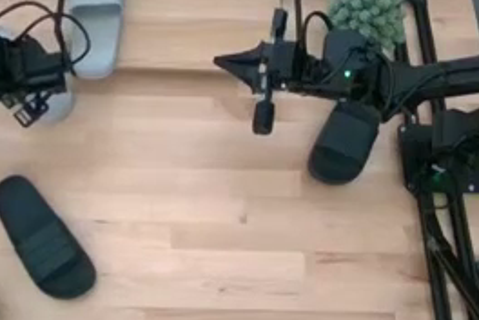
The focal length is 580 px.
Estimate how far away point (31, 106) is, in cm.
97.7
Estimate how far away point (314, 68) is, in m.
0.840
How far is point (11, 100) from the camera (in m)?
0.983
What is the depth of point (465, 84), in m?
0.749
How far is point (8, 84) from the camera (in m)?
0.816
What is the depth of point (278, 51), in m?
0.801
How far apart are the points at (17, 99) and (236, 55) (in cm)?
38.0
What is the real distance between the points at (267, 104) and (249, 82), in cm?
6.8
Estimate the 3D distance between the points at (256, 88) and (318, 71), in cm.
9.2
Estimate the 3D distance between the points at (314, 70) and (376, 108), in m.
0.100
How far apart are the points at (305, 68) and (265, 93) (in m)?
0.069
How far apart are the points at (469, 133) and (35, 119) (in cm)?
69.1
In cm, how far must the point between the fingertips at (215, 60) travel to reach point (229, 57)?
2.4
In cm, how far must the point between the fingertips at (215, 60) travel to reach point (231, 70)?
3.1
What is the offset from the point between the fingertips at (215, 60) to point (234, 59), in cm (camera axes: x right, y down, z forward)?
2.9, -0.2, -1.2
